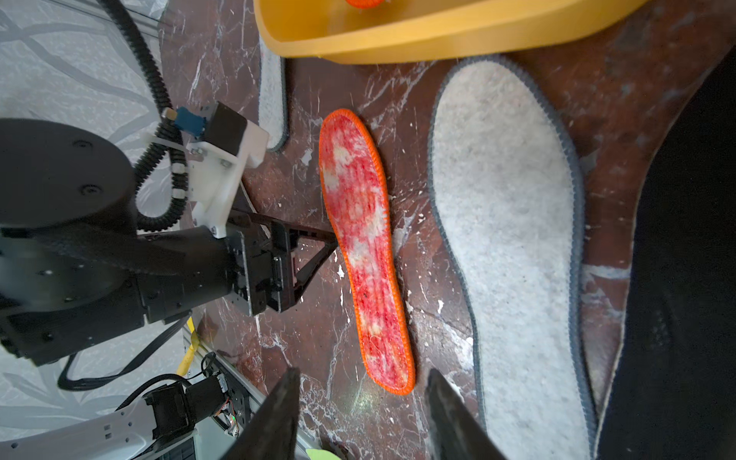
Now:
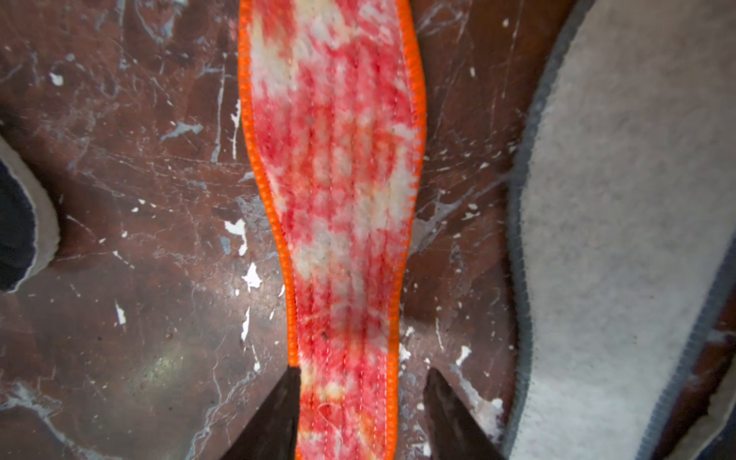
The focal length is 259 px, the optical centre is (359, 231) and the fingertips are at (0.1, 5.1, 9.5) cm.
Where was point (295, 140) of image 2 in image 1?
[341, 205]
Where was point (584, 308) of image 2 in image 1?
[487, 262]
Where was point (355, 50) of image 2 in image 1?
[355, 163]
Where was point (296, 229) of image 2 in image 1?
[347, 244]
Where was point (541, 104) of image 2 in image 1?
[430, 156]
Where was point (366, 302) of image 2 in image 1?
[379, 274]
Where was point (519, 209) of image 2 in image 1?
[438, 211]
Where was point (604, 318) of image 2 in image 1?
[502, 267]
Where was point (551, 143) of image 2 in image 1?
[439, 173]
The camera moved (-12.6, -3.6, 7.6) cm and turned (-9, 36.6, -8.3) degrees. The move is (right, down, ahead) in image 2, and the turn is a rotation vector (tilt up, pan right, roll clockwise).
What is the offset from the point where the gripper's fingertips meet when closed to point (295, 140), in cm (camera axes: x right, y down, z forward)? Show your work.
Match in image 1: (341, 205)
Lens distortion: small
Without the rotation = (341, 205) rotated by (9, -36.6, 8.3) degrees = (143, 128)
Shift in x = 143 − 295 = -152 px
Pixels from centre = 143 − 359 = -216 px
Depth = (focal length × move right − pixels from centre × move ahead) / shift = (259 × (-12.6) − (-216) × 7.6) / (-152) = (-3263.4 − (-1641.6)) / (-152) = -1621.8 / (-152) = 10.7 cm
Right of the camera ≈ -2.6 cm
Down from the camera ≈ -3.5 cm
Offset = (right, down, depth) − fingertips = (-2.6, -3.5, 10.7) − (0.1, 5.1, 9.5) = (-2.7, -8.6, 1.2) cm
Would closing now pinch that exact spot? no
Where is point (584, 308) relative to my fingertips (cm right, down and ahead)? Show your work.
Match in image 1: (487, 262)
Lens distortion: small
Without the rotation = (487, 262) rotated by (9, -36.6, 8.3) degrees = (310, 224)
Shift in x = 310 − 584 = -274 px
Pixels from centre = 310 − 359 = -49 px
Depth = (focal length × move right − pixels from centre × move ahead) / shift = (259 × (-12.6) − (-49) × 7.6) / (-274) = (-3263.4 − (-372.4)) / (-274) = -2891 / (-274) = 10.6 cm
Right of the camera ≈ 9.3 cm
Down from the camera ≈ 2.9 cm
Offset = (right, down, depth) − fingertips = (9.3, 2.9, 10.6) − (0.1, 5.1, 9.5) = (9.2, -2.2, 1.1) cm
Would closing now pinch that exact spot? no
